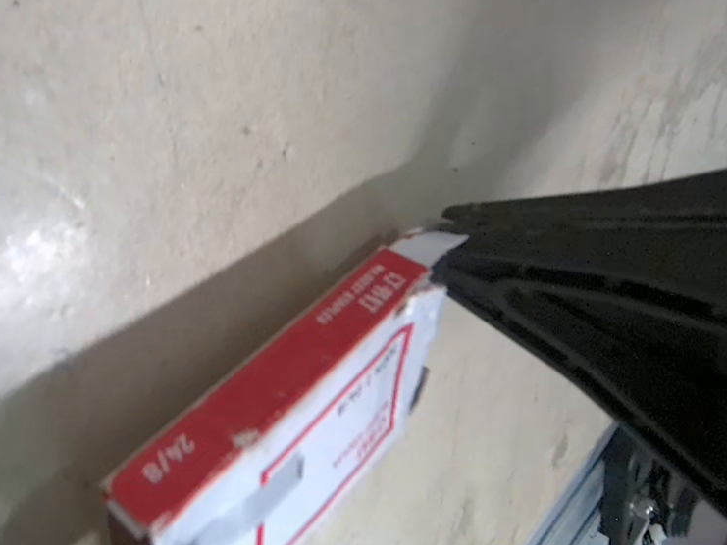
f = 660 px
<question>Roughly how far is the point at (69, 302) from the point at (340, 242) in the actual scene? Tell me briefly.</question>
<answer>They're about 6.3 cm apart.</answer>
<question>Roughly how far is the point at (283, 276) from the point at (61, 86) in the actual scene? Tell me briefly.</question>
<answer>They're about 5.8 cm apart.</answer>
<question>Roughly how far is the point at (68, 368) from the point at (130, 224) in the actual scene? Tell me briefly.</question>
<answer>They're about 2.2 cm apart.</answer>
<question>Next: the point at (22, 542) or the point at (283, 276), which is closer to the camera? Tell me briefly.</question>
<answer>Looks like the point at (22, 542).</answer>
